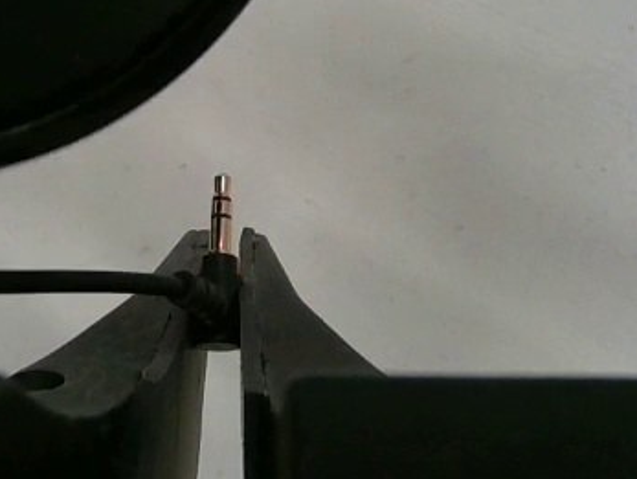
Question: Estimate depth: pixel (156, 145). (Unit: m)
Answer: around 0.351 m

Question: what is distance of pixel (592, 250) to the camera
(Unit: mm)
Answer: around 273 mm

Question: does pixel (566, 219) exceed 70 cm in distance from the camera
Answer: no

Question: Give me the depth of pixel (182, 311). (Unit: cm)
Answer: around 11.5 cm

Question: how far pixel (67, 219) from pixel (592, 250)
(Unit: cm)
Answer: around 23.5 cm

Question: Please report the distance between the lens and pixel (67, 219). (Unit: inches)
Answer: around 13.6 in

